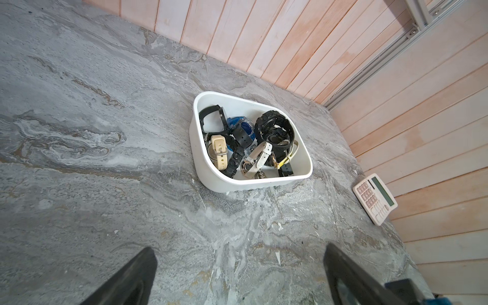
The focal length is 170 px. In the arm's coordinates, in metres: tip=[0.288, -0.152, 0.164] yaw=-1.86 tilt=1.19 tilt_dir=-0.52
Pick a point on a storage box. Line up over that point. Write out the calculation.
Storage box: at (238, 107)
Going straight down, the gripper lands at: (174, 276)
Error right in the image ≈ 0.048 m
Error up in the image ≈ 0.253 m
Image right, in the arm's axes = (cos(yaw), sin(yaw)) = (cos(-1.86), sin(-1.86)) = (-0.285, -0.958)
Image up, in the arm's axes = (-sin(yaw), cos(yaw)) = (0.958, -0.285)
Move = error right × image right + error up × image up = 0.048 × (-0.285, -0.958) + 0.253 × (0.958, -0.285) = (0.229, -0.118) m
Goal = tip + move = (0.288, -0.152) + (0.229, -0.118) = (0.517, -0.270) m
Distance to move = √(0.229² + (-0.118)²) = 0.258 m
Already lined up (within 0.02 m)? 0.258 ≥ 0.02, so no
